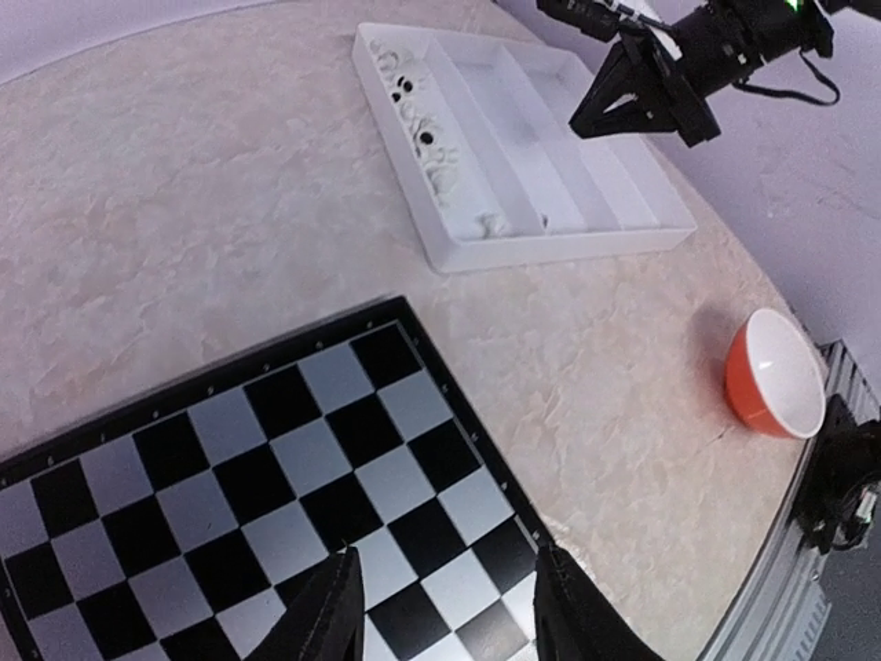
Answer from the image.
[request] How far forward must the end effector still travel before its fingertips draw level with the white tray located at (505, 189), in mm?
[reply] approximately 313 mm
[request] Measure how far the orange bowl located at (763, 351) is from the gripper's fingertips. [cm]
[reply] approximately 39.8 cm
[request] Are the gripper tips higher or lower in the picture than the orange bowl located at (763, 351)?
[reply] lower
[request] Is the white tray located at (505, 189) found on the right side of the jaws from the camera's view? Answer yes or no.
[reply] yes
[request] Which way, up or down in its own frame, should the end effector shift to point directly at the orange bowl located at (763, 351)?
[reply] down
